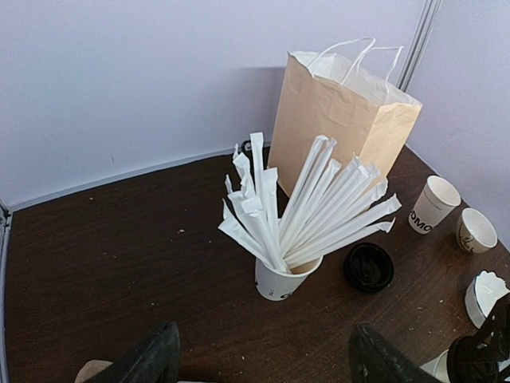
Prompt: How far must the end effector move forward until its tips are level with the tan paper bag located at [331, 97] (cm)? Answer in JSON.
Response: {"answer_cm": 30.7}

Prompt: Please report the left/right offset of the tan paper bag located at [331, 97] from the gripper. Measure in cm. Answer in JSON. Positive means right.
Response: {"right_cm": 9.1}

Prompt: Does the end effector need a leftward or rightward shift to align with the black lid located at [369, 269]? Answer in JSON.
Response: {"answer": "right"}

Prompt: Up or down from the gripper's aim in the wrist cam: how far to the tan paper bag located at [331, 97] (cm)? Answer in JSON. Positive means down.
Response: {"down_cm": -7.3}

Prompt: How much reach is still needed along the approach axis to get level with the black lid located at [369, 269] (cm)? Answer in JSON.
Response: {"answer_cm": 27.9}

